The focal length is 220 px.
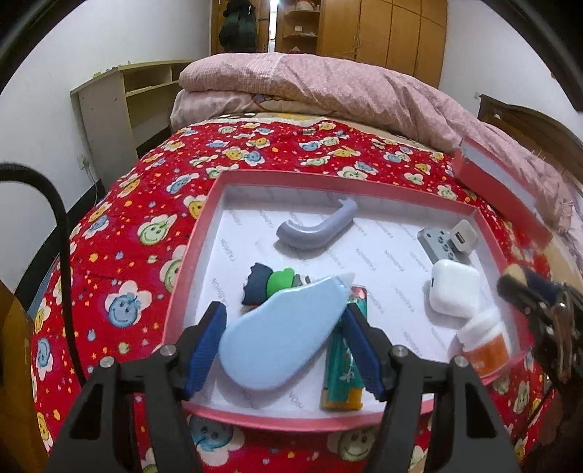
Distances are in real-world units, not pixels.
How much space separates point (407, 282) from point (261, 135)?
326mm

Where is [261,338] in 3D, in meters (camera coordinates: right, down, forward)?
(-0.010, 0.042, 0.097)

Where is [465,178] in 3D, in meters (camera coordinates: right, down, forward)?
(0.340, -0.132, 0.297)

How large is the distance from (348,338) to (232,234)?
0.12 m

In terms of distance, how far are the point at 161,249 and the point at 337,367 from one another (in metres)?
0.15

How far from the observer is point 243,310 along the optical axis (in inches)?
5.39

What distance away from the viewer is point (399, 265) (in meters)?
0.17

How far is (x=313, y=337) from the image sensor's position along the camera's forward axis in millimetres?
100

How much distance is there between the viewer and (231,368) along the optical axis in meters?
0.09

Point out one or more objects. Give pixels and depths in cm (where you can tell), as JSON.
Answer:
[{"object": "white plug", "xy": [463, 237], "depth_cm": 16.2}, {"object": "lighter", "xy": [343, 371], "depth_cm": 10.8}, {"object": "red smiley-patterned bedspread", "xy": [146, 233], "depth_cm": 17.1}, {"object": "white case", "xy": [454, 289], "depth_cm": 12.9}, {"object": "lavender hook", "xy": [317, 227], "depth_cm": 16.2}, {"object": "orange-labelled jar", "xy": [485, 346]}]

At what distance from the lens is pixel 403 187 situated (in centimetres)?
18.1

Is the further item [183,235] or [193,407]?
[183,235]

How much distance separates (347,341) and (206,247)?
111 mm

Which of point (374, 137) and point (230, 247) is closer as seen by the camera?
point (230, 247)

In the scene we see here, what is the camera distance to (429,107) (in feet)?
1.63

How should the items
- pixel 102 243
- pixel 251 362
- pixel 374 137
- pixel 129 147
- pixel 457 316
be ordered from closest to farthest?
pixel 251 362 < pixel 457 316 < pixel 102 243 < pixel 374 137 < pixel 129 147

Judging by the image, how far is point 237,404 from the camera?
0.10 meters

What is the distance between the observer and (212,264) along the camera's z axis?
15.6cm
